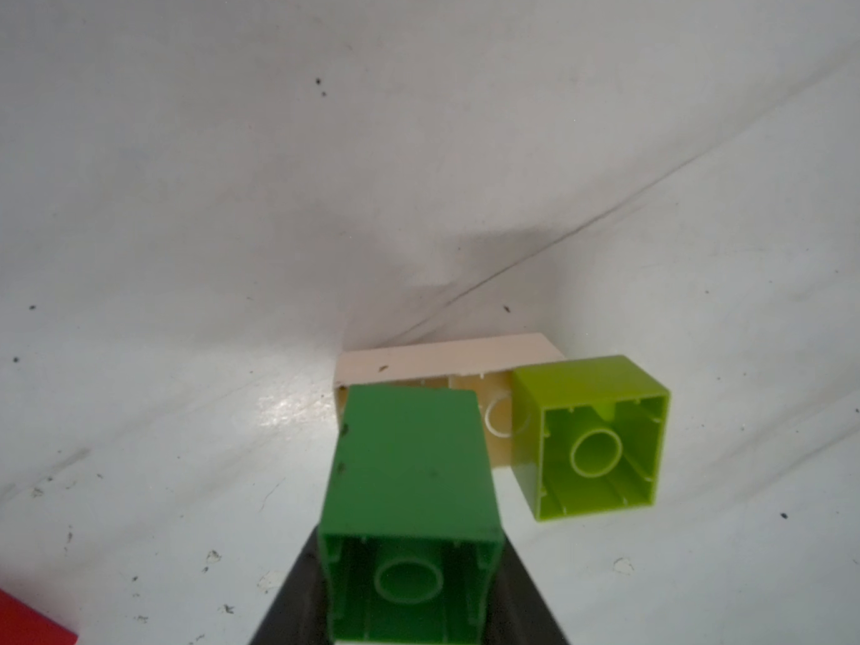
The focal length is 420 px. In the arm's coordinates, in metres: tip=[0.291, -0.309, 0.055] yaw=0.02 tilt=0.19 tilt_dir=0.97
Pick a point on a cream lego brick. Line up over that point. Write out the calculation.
Cream lego brick: at (471, 363)
Where the gripper would land: (410, 547)
Error right in the image ≈ 0.021 m
Error up in the image ≈ 0.028 m
Image right, in the arm's axes = (cos(yaw), sin(yaw)) = (cos(0.02), sin(0.02)) = (1.000, 0.020)
Image up, in the arm's axes = (-sin(yaw), cos(yaw)) = (-0.020, 1.000)
Move = error right * image right + error up * image up = 0.021 * (1.000, 0.020) + 0.028 * (-0.020, 1.000) = (0.020, 0.028) m
New position = tip + move = (0.291, -0.309) + (0.020, 0.028) = (0.311, -0.281) m
Distance to move = sqrt(0.020^2 + 0.028^2) = 0.034 m
Lined up before the move (within 0.02 m)? 0.034 >= 0.02, so no
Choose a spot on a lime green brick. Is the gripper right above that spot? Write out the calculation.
Lime green brick: at (587, 407)
Where the gripper would land: (410, 547)
Error right in the image ≈ 0.045 m
Error up in the image ≈ 0.023 m
Image right, in the arm's axes = (cos(yaw), sin(yaw)) = (cos(0.02), sin(0.02)) = (1.000, 0.020)
Image up, in the arm's axes = (-sin(yaw), cos(yaw)) = (-0.020, 1.000)
Move = error right * image right + error up * image up = 0.045 * (1.000, 0.020) + 0.023 * (-0.020, 1.000) = (0.045, 0.024) m
New position = tip + move = (0.291, -0.309) + (0.045, 0.024) = (0.336, -0.285) m
Distance to move = sqrt(0.045^2 + 0.024^2) = 0.051 m
Lined up (within 0.02 m)? 0.051 >= 0.02, so no
